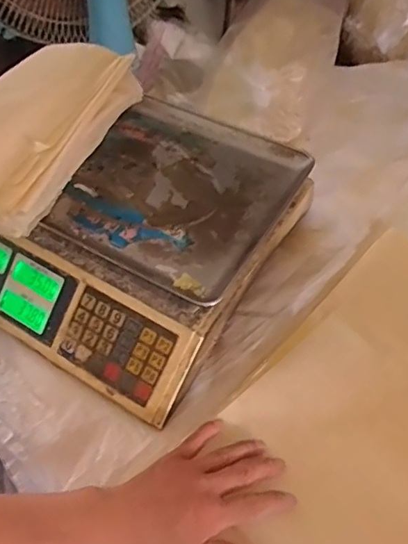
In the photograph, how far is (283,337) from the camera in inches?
20.92

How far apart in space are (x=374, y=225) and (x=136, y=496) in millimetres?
427

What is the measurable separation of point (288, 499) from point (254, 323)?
0.19m

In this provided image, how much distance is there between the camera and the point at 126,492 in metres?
0.38

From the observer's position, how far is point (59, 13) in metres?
0.80

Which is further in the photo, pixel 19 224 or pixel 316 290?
pixel 316 290

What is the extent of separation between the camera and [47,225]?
491mm

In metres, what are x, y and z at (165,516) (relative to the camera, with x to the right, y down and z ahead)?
(-0.028, 0.180, 0.363)

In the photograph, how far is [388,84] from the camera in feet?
2.62

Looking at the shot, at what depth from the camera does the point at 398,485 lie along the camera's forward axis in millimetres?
447

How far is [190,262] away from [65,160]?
154 millimetres

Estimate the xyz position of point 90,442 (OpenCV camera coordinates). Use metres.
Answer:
(-0.106, 0.158, 0.452)

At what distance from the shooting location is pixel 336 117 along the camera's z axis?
0.74 meters

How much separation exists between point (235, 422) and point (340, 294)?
19.7 centimetres

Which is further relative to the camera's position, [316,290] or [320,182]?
[320,182]

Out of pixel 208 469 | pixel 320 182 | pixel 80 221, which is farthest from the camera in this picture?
pixel 320 182

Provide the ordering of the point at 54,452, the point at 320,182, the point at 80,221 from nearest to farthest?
1. the point at 54,452
2. the point at 80,221
3. the point at 320,182

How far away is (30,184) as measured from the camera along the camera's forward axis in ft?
1.40

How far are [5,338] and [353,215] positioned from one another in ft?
1.43

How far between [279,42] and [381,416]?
50.8 cm

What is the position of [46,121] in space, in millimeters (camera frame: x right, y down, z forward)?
(-149, -142, 470)

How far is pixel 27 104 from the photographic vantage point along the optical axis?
19.23 inches

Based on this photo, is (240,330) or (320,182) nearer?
(240,330)
